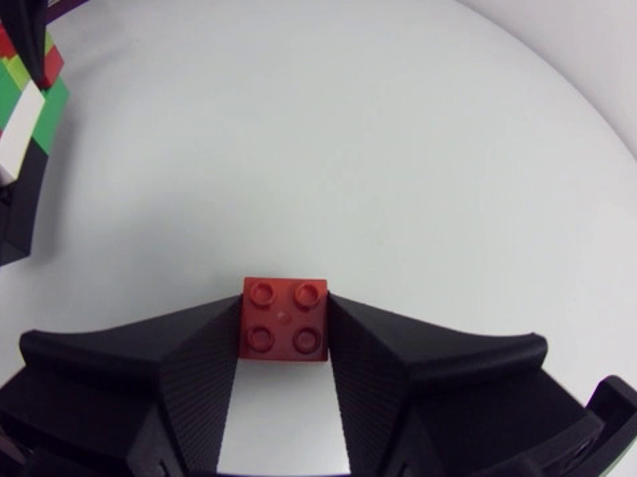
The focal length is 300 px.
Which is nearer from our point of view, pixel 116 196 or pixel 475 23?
pixel 116 196

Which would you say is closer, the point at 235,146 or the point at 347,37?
the point at 235,146

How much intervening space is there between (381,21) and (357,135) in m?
0.220

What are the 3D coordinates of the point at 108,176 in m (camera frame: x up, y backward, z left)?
(0.041, -0.167, 0.143)

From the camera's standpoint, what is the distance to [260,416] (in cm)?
12.4

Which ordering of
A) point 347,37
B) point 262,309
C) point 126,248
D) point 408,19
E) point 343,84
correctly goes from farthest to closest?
1. point 408,19
2. point 347,37
3. point 343,84
4. point 126,248
5. point 262,309

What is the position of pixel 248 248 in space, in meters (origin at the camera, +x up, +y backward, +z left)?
(-0.005, -0.159, 0.037)

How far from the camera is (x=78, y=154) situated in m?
0.173

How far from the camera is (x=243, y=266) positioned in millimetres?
154

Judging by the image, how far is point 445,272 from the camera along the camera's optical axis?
16.6cm

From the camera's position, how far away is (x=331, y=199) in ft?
0.581

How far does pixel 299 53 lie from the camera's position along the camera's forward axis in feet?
0.792

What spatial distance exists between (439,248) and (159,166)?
184 mm

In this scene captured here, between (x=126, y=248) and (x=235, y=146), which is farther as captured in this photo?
(x=235, y=146)

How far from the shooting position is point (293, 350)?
0.338 ft

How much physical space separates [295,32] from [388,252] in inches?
9.76

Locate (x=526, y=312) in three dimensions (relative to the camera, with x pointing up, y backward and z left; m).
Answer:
(-0.049, -0.160, -0.137)

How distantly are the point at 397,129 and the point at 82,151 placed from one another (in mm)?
244

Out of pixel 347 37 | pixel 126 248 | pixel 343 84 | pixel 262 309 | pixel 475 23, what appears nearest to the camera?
pixel 262 309

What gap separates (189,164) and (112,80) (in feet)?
0.525

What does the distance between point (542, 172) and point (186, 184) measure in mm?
291

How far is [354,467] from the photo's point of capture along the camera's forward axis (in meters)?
0.068

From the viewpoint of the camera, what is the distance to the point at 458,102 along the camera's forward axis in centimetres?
23.7
